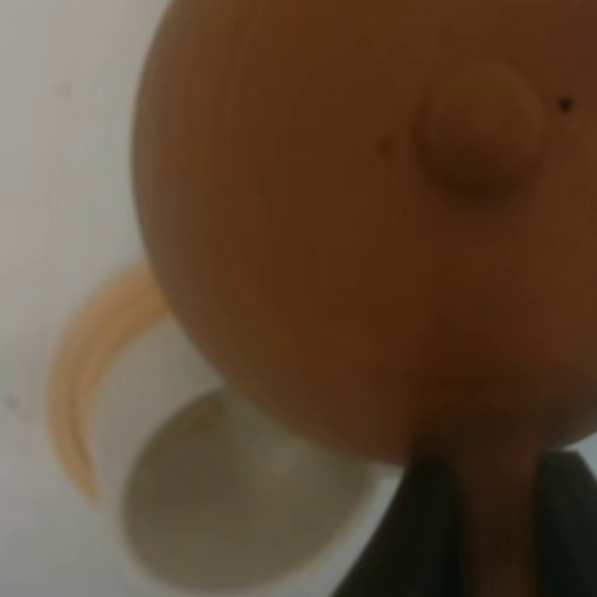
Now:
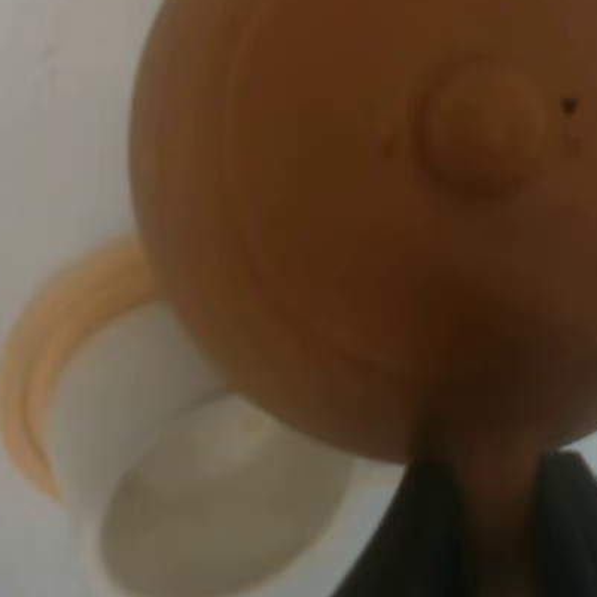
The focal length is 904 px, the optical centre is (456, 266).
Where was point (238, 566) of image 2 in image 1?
[269, 561]
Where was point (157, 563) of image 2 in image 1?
[187, 556]
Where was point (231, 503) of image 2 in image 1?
[266, 508]
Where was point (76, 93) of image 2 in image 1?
[90, 131]
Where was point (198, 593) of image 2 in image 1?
[227, 583]
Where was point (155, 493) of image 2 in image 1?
[191, 497]
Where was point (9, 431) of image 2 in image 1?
[61, 447]
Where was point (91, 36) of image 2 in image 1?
[97, 80]
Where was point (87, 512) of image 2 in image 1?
[110, 498]
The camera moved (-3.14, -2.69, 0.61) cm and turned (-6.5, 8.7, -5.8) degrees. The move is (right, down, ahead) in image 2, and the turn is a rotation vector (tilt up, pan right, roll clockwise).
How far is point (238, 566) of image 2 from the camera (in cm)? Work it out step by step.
Match in image 1: (269, 561)
Lens distortion: small
With the camera's turn undone = (269, 561) rotated by (6.5, -8.7, 5.8) degrees = (103, 434)
Shift in x = 103 - 238 = -135 px
Pixels from centre = 103 - 456 = -353 px
Depth = (focal length * move right - pixels from centre * move ahead) / shift = (904 * (-3.14) - (-353) * 0.61) / (-135) = (-2838.56 - (-215.33)) / (-135) = -2623.23 / (-135) = 19.4 cm
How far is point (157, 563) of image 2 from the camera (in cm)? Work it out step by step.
Match in image 1: (187, 556)
Lens distortion: small
With the camera's turn undone = (187, 556) rotated by (6.5, -8.7, 5.8) degrees = (15, 424)
Shift in x = 15 - 157 = -142 px
Pixels from centre = 15 - 456 = -441 px
Depth = (focal length * move right - pixels from centre * move ahead) / shift = (904 * (-3.14) - (-441) * 0.61) / (-142) = (-2838.56 - (-269.01)) / (-142) = -2569.55 / (-142) = 18.1 cm
